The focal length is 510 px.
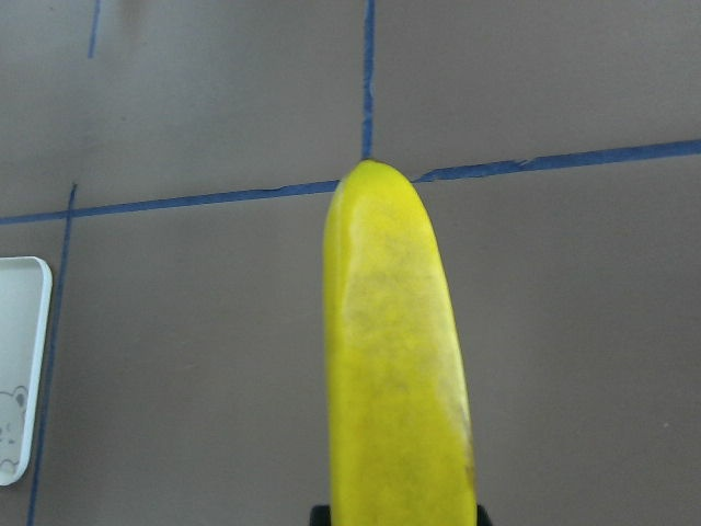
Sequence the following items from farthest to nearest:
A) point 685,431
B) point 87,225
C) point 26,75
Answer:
point 26,75
point 87,225
point 685,431

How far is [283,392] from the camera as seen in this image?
44.4cm

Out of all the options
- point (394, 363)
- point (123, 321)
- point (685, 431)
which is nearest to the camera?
point (394, 363)

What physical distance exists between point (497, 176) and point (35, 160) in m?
0.608

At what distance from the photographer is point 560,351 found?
0.350 meters

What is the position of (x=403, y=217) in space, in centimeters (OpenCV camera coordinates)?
(1.4, -1.2, 13.9)

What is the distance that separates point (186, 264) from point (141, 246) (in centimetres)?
7.2

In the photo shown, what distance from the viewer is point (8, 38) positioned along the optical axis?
2.481 feet

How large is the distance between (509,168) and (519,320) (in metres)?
0.116

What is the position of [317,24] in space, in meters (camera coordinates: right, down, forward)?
(-0.034, -0.230, 0.492)

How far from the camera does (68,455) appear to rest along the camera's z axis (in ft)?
1.823

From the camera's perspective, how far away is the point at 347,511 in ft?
0.380

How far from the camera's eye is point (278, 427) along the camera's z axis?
1.446ft

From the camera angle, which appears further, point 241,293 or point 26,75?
point 26,75

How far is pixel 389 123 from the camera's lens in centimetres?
43.9

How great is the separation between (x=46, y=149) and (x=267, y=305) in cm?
42.6

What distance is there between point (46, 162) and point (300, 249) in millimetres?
422

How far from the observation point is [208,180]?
524 millimetres

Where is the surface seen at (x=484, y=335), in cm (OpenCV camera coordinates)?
(9.8, 5.5, 37.5)

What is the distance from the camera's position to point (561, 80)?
1.242 ft

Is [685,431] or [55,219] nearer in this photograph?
[685,431]

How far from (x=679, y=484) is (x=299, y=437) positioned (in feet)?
0.898
